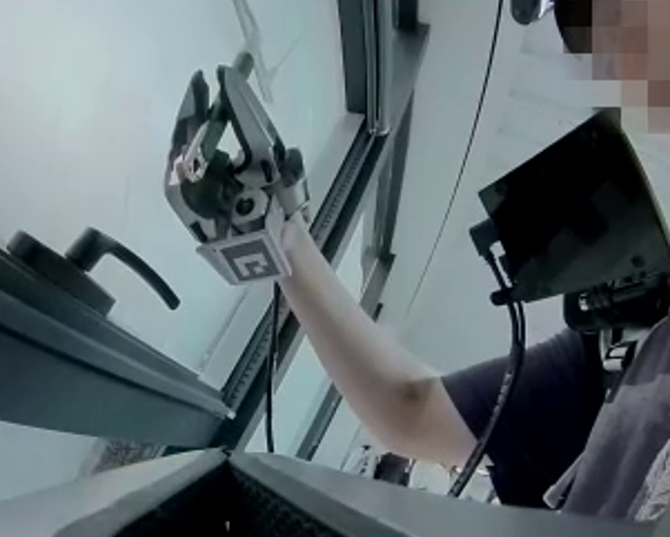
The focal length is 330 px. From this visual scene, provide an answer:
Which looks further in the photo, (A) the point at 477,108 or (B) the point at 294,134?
(A) the point at 477,108

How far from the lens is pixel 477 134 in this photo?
1.675 m

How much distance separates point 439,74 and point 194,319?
1488 millimetres

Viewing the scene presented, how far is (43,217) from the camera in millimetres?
200

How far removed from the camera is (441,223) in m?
2.283

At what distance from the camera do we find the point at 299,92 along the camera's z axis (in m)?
0.595

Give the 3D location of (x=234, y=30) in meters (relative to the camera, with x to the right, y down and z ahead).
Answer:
(-0.107, -0.305, 0.369)

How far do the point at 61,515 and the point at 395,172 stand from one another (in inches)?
80.10

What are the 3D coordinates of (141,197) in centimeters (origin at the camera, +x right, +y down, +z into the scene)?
(-19.5, -7.8, 30.6)

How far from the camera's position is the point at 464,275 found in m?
2.702

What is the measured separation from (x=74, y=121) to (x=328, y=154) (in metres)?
0.638

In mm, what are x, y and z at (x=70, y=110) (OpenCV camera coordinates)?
(-199, -134, 199)

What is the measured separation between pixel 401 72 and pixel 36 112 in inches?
44.37

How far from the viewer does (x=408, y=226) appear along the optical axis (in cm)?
235.4

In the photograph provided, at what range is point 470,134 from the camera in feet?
5.469

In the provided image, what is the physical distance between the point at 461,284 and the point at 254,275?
273.7cm

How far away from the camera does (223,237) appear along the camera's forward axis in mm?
275

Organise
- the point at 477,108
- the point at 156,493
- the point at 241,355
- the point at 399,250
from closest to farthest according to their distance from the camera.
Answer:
the point at 156,493 → the point at 241,355 → the point at 477,108 → the point at 399,250

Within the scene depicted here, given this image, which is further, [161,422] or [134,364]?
[161,422]

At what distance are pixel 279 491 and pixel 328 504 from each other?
14mm

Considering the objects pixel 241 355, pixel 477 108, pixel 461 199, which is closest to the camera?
pixel 241 355

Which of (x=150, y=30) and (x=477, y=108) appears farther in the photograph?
(x=477, y=108)

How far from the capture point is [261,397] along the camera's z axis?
1.898ft
